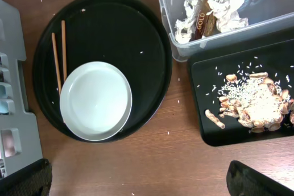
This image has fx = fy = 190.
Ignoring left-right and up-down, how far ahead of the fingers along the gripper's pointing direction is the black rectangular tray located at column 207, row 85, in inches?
12.0 inches
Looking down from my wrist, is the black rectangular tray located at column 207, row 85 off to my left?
No
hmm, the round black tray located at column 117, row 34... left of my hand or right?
Left
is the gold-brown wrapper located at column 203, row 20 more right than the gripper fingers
Yes
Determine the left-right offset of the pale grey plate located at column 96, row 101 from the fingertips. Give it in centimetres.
Left 10.5 centimetres
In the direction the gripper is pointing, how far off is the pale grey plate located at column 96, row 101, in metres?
0.339 metres
